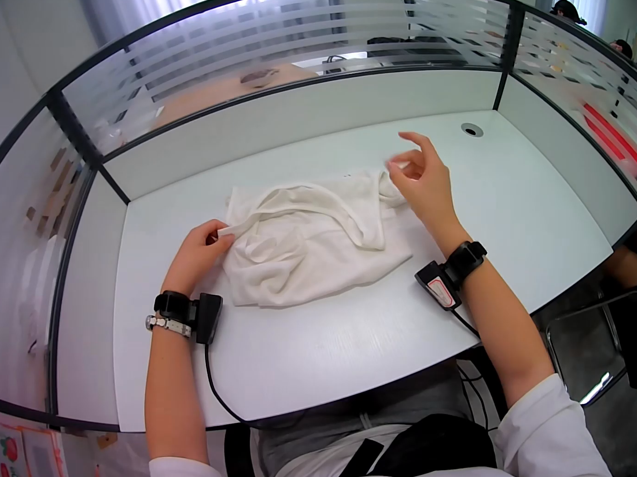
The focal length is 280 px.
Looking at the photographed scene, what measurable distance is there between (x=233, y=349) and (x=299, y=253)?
0.552 ft

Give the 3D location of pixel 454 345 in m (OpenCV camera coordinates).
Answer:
(0.179, 0.138, 0.322)

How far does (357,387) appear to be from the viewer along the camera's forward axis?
0.318 m

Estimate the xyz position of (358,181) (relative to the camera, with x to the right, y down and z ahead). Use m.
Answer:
(0.069, -0.098, 0.482)

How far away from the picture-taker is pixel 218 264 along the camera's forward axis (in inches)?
16.89

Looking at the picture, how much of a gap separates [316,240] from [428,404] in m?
0.347

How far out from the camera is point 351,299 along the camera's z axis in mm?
382

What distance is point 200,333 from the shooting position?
34.0cm

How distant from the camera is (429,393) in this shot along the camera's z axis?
1.403 feet

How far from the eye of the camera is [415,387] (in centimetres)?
44.3

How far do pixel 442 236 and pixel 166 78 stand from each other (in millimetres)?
517

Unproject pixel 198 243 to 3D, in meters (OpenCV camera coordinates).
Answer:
(-0.172, 0.006, 0.380)

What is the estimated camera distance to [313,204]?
1.521ft

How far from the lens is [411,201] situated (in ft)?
1.197

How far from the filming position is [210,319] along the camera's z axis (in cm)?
35.1
